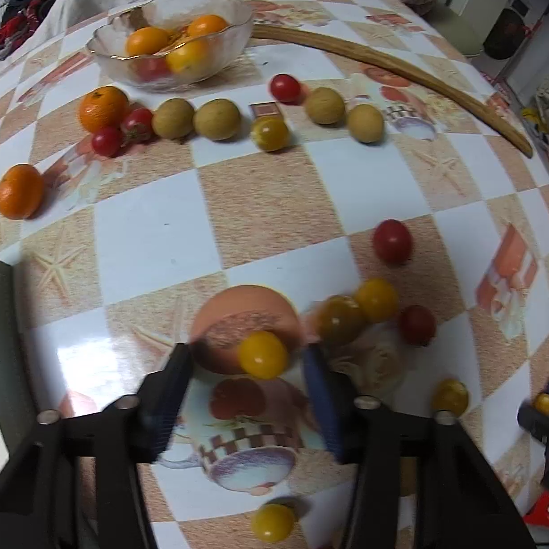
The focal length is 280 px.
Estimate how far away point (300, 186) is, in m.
0.144
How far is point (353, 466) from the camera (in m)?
0.111
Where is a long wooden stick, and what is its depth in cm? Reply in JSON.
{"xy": [405, 71], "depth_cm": 16.3}
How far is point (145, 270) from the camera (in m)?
0.135
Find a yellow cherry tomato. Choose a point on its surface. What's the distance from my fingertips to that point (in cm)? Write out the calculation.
Where the fingertips would meet: pixel (246, 350), depth ~ 13.1 cm
Yellow cherry tomato: pixel (262, 354), depth ~ 11.0 cm
Ahead = object depth - fingertip depth = 11.0 - 13.1 = -2.1 cm
Right of the fingertips ~ 0.7 cm
Down from the fingertips ~ -0.3 cm
Distance = sqrt(ahead**2 + right**2 + down**2) = sqrt((-2.1)**2 + 0.7**2 + (-0.3)**2) = 2.2 cm
